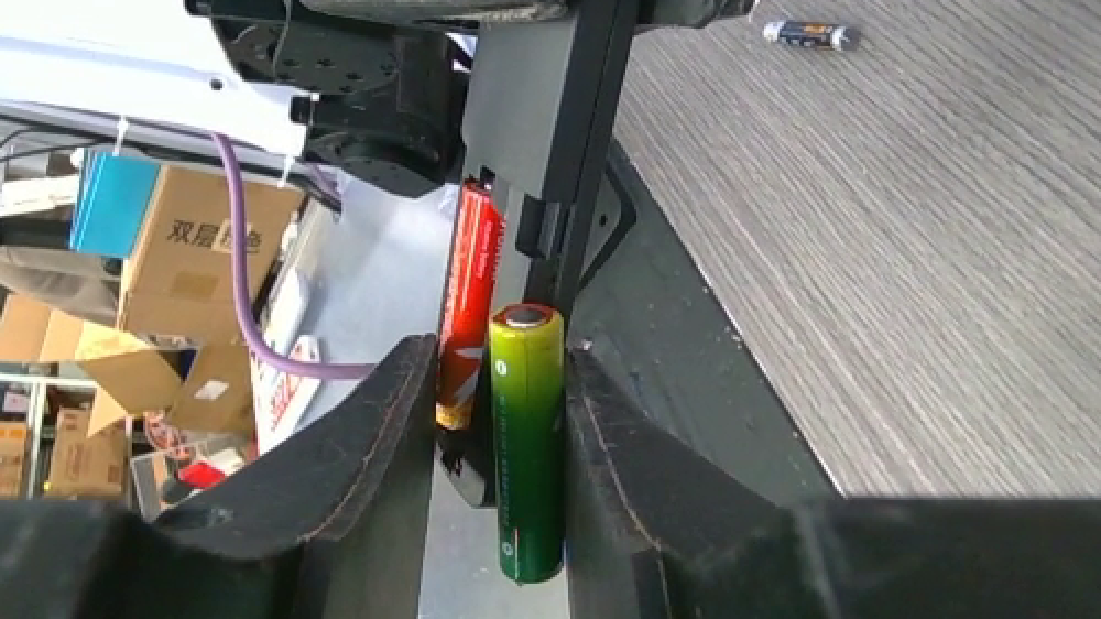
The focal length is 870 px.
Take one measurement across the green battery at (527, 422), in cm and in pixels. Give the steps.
Real size ~ 4.2 cm
Opposite edges: (527, 305), (527, 582)
Size in pixels = 582 - 305 = 277 px
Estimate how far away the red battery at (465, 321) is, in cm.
13.9
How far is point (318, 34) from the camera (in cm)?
28.6
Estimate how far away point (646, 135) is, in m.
0.43
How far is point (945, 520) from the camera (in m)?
0.03
